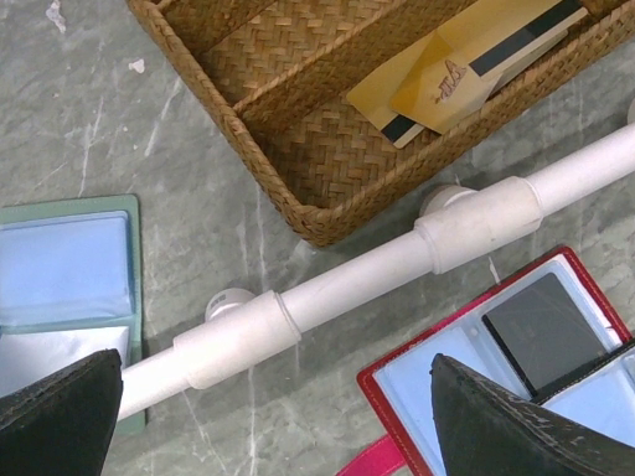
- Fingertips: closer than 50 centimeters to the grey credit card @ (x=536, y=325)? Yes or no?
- yes
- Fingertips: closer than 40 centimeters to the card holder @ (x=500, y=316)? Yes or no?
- yes
